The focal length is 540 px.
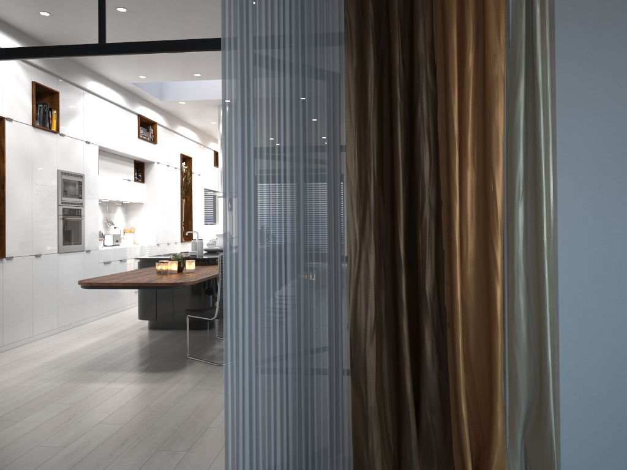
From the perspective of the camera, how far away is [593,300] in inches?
86.0

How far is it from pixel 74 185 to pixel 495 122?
618 centimetres

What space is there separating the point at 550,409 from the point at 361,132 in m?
1.27

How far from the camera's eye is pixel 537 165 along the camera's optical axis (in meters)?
2.09

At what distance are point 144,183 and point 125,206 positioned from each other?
20.1 inches

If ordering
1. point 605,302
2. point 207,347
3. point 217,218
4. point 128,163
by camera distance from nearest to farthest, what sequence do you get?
point 605,302
point 207,347
point 128,163
point 217,218

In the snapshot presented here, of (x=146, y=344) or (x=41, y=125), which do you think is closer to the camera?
(x=146, y=344)

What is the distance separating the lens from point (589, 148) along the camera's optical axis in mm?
2190

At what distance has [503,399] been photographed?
85.3 inches

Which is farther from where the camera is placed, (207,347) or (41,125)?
(41,125)

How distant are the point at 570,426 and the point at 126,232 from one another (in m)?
8.35

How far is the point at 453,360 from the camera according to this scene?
6.97ft

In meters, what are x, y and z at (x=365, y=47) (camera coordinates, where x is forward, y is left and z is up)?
(2.13, -0.20, 0.68)

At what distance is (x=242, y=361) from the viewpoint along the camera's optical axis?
7.49ft

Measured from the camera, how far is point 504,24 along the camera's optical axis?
2141mm

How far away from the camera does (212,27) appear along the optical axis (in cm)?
259

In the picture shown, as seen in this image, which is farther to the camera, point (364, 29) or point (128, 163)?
point (128, 163)

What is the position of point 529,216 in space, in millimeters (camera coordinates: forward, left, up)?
(2139, -853, 18)

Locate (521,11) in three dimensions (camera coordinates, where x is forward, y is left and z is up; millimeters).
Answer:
(2145, -824, 828)

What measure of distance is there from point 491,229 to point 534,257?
22 cm

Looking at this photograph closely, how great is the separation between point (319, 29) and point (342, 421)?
1.62 m

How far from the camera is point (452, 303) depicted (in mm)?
2095

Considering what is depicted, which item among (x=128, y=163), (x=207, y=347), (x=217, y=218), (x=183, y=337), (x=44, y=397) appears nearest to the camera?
(x=44, y=397)
